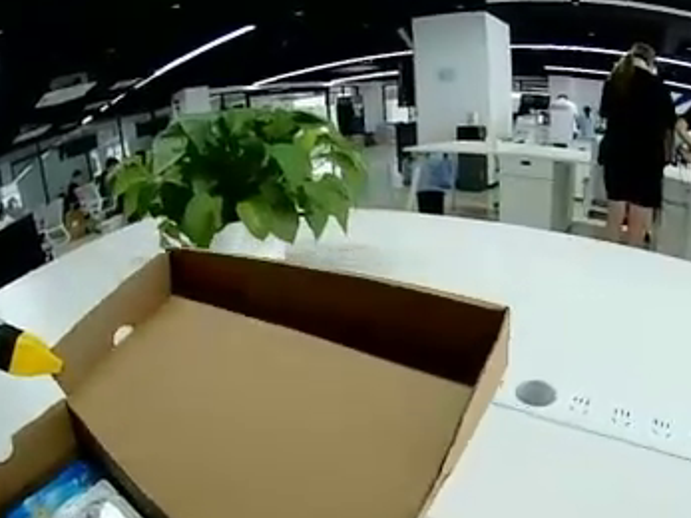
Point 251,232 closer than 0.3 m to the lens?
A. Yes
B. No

B. No

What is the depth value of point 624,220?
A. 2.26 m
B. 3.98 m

A. 2.26 m

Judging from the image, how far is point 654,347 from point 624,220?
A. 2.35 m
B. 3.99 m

A. 2.35 m

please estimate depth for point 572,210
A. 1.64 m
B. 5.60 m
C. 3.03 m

C. 3.03 m

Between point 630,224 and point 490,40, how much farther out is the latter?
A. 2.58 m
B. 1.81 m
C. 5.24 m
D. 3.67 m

A. 2.58 m

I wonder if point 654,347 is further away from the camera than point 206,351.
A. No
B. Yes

B. Yes

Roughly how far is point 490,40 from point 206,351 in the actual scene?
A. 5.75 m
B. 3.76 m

A. 5.75 m

